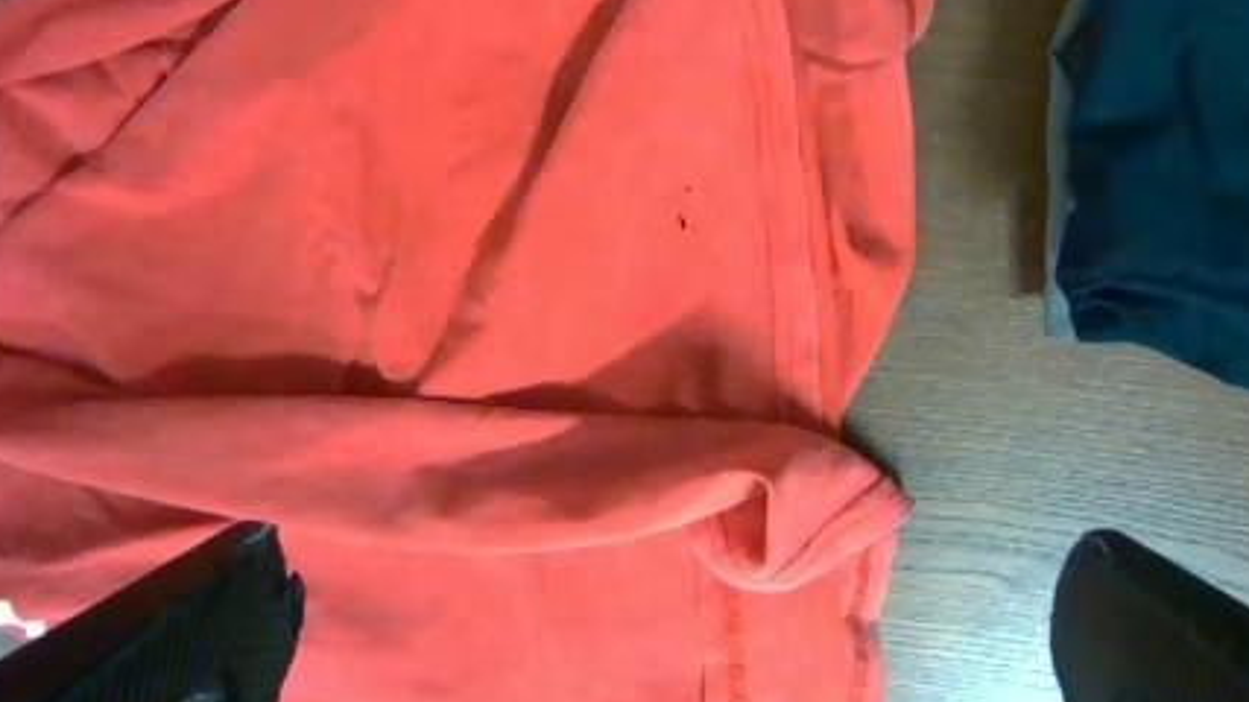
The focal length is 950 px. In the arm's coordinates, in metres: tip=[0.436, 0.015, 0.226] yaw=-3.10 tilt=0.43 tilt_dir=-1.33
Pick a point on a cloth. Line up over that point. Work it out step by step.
Cloth: pixel (372, 241)
Where the gripper would land: (736, 328)
Error right in the image ≈ -0.126 m
Error up in the image ≈ 0.028 m
Image right, in the arm's axes = (cos(yaw), sin(yaw)) = (cos(-3.10), sin(-3.10)) = (-0.999, -0.042)
Image up, in the arm's axes = (-sin(yaw), cos(yaw)) = (0.042, -0.999)
Move = error right × image right + error up × image up = -0.126 × (-0.999, -0.042) + 0.028 × (0.042, -0.999) = (0.127, -0.023) m
Goal = tip + move = (0.436, 0.015) + (0.127, -0.023) = (0.563, -0.008) m
Length of the move = √(0.127² + (-0.023)²) = 0.129 m
Lined up to begin with (within 0.02 m)? 0.129 ≥ 0.02, so no
